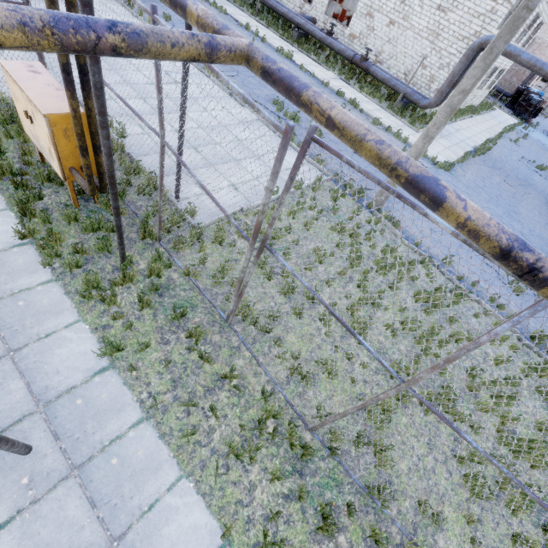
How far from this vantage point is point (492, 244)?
3.90 feet

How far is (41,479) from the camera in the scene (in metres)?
3.44

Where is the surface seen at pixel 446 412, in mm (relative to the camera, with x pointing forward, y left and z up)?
(5879, -3702, -2967)

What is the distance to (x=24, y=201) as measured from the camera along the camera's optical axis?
556cm

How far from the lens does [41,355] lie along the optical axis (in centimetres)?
421

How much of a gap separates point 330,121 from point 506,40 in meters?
8.55

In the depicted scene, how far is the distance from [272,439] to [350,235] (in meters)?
6.16

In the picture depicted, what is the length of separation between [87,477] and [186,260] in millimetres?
3927

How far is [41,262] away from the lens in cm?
496

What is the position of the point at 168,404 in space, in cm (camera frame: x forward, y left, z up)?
(437, 169, -208)

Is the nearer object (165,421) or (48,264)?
(165,421)

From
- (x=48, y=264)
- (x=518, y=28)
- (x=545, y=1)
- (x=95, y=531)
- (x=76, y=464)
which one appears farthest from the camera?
(x=545, y=1)

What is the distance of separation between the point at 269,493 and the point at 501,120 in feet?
149

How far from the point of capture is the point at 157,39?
1.27 metres

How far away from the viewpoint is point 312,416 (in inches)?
185

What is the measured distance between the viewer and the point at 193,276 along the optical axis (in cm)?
584

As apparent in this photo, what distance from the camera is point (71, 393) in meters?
4.06

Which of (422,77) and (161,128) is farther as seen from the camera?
(422,77)

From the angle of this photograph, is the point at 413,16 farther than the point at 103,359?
Yes

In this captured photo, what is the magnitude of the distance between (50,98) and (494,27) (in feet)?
89.4

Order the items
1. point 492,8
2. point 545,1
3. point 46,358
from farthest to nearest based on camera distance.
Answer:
point 545,1 → point 492,8 → point 46,358

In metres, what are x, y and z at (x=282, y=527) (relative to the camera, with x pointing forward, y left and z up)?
(3.92, -0.12, -3.63)

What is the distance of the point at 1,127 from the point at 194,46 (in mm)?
8594
